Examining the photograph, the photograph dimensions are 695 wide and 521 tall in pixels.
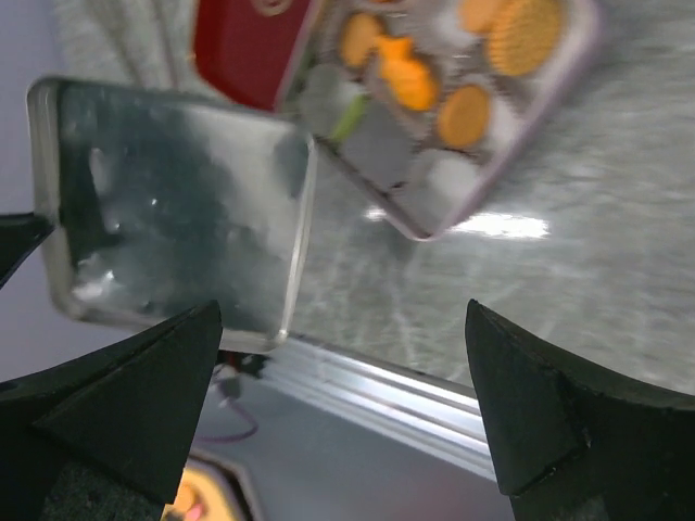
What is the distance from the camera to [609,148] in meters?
0.284

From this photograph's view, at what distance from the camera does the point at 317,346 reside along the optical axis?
519 millimetres

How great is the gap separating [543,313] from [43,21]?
81.1 centimetres

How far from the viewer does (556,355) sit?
0.093m

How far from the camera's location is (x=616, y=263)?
30.3 centimetres

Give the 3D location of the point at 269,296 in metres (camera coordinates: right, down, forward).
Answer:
(-0.065, 0.030, 0.327)

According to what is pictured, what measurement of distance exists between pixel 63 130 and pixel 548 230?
35.5cm

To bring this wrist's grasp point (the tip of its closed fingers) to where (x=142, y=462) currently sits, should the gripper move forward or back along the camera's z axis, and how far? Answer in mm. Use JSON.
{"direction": "back", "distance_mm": 53}

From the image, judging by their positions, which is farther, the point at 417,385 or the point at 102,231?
the point at 417,385

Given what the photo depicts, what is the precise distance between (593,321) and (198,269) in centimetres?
30.3

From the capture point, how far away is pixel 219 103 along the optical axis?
28.6 cm

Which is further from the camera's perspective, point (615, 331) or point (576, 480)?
point (615, 331)

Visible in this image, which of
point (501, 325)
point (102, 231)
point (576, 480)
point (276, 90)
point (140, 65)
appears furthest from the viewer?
point (140, 65)

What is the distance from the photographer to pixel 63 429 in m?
0.071

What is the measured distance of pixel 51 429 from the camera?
0.222ft

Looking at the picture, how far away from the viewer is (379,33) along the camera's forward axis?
1.072 ft

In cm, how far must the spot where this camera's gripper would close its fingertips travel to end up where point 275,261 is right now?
17.8

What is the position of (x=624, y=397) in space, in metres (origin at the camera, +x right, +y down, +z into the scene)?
(0.043, 0.022, 0.067)

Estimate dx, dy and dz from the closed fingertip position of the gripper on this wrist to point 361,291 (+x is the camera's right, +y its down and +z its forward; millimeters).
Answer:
(12, 17, 302)

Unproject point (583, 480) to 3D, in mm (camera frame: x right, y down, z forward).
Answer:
(38, 37, 70)

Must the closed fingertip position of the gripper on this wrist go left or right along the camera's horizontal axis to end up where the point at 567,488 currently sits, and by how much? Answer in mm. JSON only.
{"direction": "right", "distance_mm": 43}

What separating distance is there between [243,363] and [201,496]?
309mm

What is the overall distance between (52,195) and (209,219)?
0.365 feet

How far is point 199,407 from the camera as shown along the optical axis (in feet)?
0.424

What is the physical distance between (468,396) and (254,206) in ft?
0.892

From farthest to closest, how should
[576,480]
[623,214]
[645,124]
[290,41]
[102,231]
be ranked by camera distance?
[290,41] → [102,231] → [623,214] → [645,124] → [576,480]

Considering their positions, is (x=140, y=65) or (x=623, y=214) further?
(x=140, y=65)
